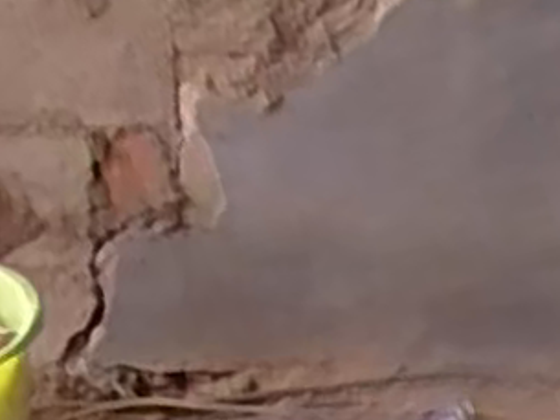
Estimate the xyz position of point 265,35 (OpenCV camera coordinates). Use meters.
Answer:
(-0.014, -0.170, 1.291)

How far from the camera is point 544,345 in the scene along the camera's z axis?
1605 mm

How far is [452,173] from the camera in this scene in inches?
59.50

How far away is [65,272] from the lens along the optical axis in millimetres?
1414

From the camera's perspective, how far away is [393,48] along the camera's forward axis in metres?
1.39

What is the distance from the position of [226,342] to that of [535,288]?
0.38 metres

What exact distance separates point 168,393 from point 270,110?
13.95 inches

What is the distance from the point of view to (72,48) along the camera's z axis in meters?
1.29

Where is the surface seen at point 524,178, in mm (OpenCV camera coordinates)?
(284, -37, 1514)

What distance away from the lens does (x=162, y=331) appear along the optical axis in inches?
58.88

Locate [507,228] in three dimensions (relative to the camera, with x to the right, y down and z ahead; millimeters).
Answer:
(271, 22, 1548)

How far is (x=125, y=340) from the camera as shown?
4.951ft

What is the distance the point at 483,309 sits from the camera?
5.274ft

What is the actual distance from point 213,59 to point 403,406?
0.44m

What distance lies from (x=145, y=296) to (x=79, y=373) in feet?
0.38

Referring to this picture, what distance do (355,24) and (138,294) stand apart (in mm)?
391

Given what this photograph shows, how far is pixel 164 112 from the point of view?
1.33 meters
